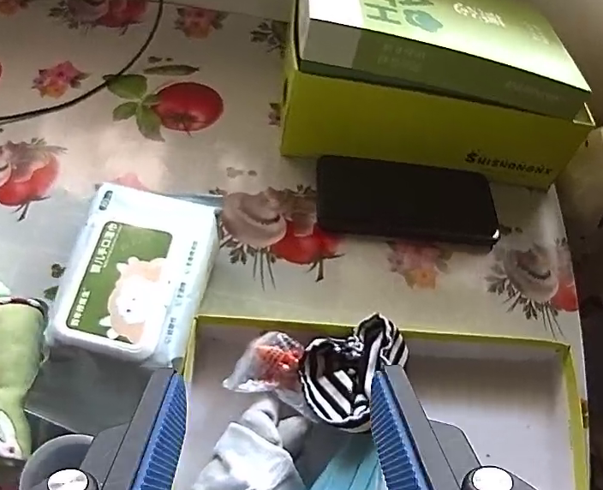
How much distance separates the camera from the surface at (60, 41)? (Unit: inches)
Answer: 20.0
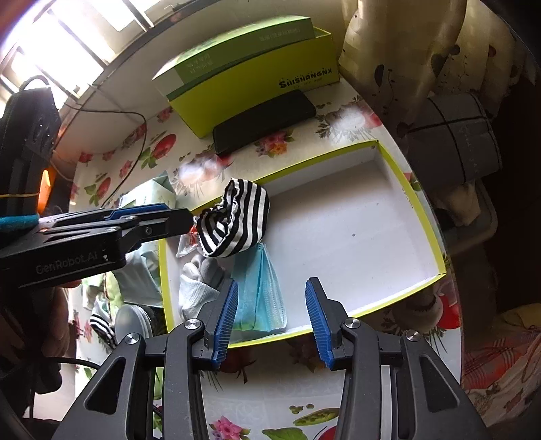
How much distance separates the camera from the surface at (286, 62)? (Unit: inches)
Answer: 9.3
